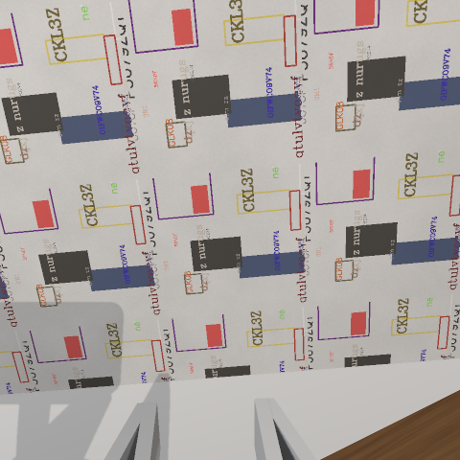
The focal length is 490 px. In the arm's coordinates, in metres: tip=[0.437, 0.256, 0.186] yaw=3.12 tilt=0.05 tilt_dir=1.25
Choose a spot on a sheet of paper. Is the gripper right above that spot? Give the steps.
Sheet of paper: at (258, 178)
Going straight down, the gripper lands at: (203, 248)
Gap right in the image ≈ 0.025 m
Gap up in the image ≈ 0.034 m
Image right, in the arm's axes = (cos(yaw), sin(yaw)) = (cos(3.12), sin(3.12)) = (-1.000, 0.022)
Image up, in the arm's axes = (-sin(yaw), cos(yaw)) = (-0.022, -1.000)
Move = gap right × image right + gap up × image up = 0.025 × (-1.000, 0.022) + 0.034 × (-0.022, -1.000) = (-0.026, -0.033) m
Target = tip + move = (0.437, 0.256) + (-0.026, -0.033) = (0.411, 0.223) m
Distance to move = √((-0.026)² + (-0.033)²) = 0.042 m
Lined up (within 0.02 m)? 0.042 ≥ 0.02, so no
